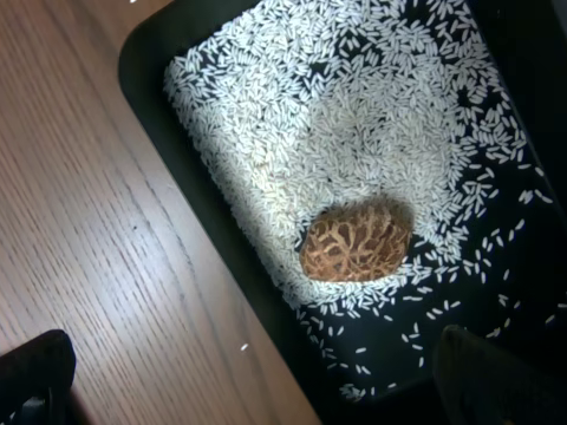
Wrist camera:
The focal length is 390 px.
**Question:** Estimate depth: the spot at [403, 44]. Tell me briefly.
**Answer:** Approximately 213mm.

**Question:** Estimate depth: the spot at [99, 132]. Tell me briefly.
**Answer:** Approximately 223mm.

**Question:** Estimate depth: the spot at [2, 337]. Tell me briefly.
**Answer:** Approximately 250mm.

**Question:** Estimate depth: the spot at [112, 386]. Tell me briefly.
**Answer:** Approximately 257mm.

